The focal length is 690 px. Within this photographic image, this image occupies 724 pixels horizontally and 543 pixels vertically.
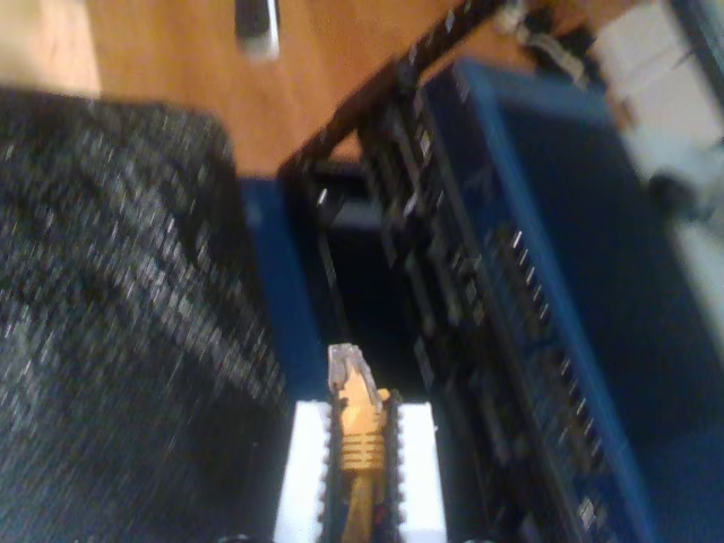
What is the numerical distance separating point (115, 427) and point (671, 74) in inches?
110.53

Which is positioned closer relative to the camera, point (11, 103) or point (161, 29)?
point (11, 103)

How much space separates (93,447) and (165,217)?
0.624 ft

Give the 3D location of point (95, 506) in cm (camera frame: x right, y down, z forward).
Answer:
(-18.5, 16.0, 46.7)

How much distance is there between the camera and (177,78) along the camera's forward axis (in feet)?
5.923

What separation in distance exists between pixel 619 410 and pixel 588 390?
30mm

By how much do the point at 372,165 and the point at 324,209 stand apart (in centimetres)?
12.4

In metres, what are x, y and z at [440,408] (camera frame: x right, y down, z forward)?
(0.058, 0.116, 0.573)

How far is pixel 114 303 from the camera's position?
0.522 m

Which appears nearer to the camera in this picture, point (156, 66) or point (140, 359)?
point (140, 359)

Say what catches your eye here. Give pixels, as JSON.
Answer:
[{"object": "thin yellow-orange network cable", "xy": [359, 424]}]

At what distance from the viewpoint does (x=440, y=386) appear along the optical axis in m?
0.573

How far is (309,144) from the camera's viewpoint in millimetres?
705

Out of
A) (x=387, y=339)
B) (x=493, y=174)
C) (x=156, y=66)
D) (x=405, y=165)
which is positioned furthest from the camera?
(x=156, y=66)

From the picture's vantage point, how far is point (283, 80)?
6.745ft

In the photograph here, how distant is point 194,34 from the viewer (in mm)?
1897

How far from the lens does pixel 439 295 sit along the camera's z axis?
1.860 feet

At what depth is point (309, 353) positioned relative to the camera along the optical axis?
68.7 centimetres
